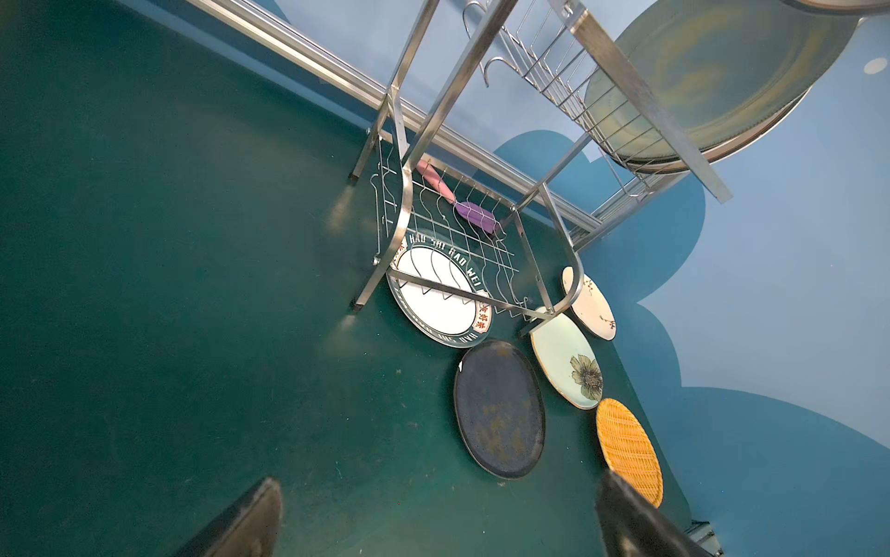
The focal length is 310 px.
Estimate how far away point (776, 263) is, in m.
0.627
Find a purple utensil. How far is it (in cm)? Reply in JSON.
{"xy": [467, 210], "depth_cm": 63.0}
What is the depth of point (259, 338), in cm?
31.3
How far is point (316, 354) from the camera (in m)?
0.338
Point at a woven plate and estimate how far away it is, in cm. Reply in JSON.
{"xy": [628, 451], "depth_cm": 57.9}
